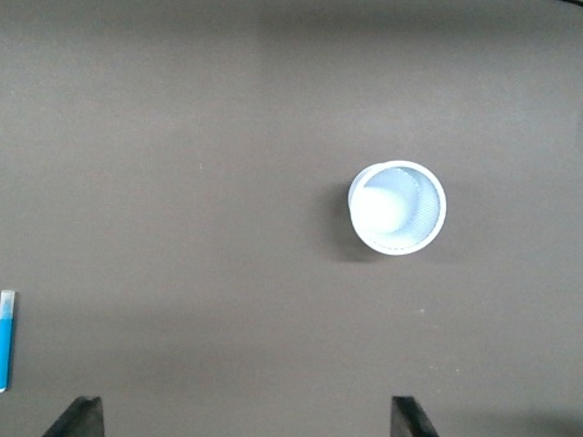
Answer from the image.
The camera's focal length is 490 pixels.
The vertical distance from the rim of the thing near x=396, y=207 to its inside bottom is 9.8 centimetres.
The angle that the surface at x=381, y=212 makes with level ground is 2°.
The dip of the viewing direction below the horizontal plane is 85°.
